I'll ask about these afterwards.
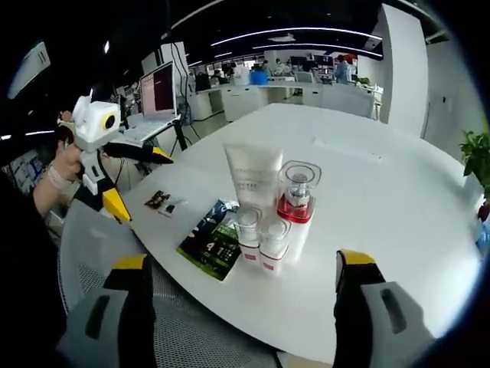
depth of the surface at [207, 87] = 10 feet.
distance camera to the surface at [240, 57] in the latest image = 14 feet.
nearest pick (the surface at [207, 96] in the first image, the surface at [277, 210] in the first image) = The surface at [277, 210] in the first image.
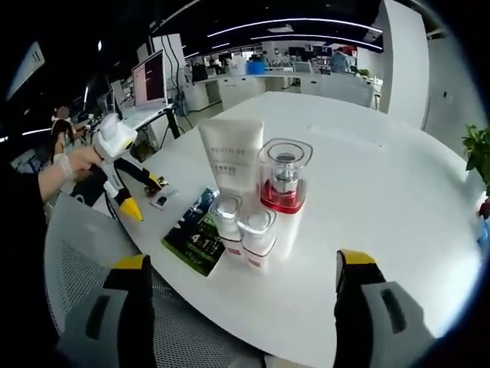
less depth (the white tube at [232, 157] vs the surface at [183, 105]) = The white tube at [232, 157].
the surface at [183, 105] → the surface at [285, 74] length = 8 feet.
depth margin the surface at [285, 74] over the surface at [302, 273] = 6 feet.
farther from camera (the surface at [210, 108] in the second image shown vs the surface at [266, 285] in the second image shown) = The surface at [210, 108] in the second image shown.
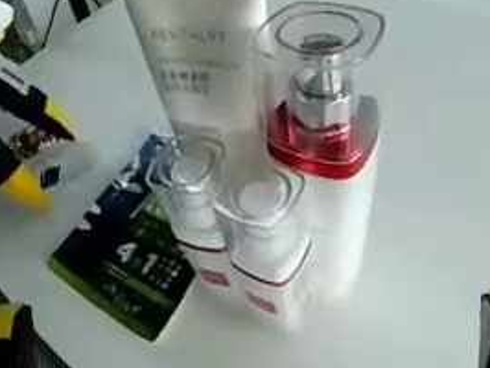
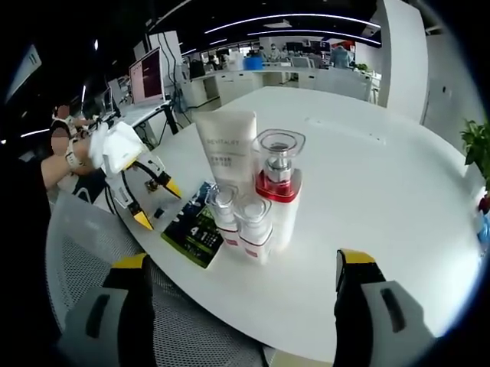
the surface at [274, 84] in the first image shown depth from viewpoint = 7 feet.
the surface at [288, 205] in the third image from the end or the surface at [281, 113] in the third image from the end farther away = The surface at [281, 113] in the third image from the end.
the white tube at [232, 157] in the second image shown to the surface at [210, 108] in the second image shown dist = 12 feet.
